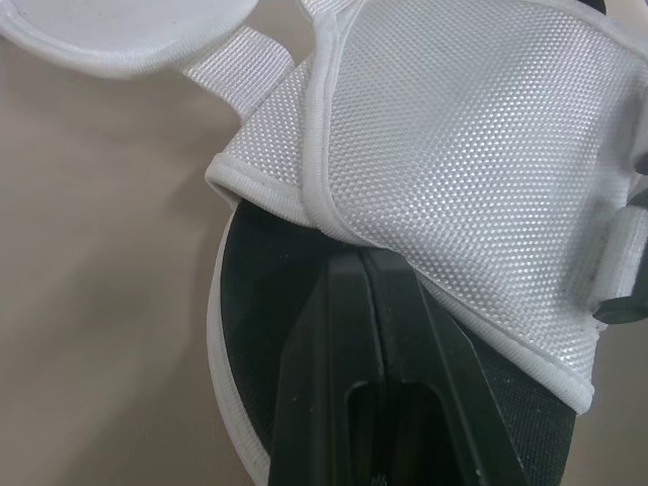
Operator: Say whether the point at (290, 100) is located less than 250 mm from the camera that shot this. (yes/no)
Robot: Yes
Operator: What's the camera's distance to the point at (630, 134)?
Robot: Around 111 mm
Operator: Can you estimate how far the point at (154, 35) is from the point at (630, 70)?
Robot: Around 136 mm
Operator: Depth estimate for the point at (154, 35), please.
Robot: Around 105 mm
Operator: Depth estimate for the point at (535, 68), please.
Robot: Around 108 mm
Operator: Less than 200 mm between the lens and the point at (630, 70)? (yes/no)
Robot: Yes
